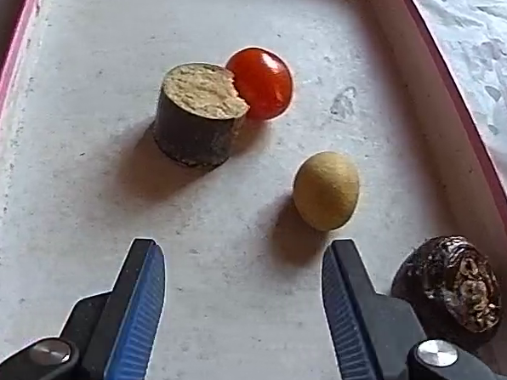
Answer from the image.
If a strip of tape covers one side edge of the picture far enough to hide the small yellow fruit at (327, 186) but not the cut stub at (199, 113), which edge is it on: right or left?
=> Right.
If the wrist rolled 180 degrees so the camera is upside down, would the small yellow fruit at (327, 186) show up to the left or right of the cut stub?
=> Left.
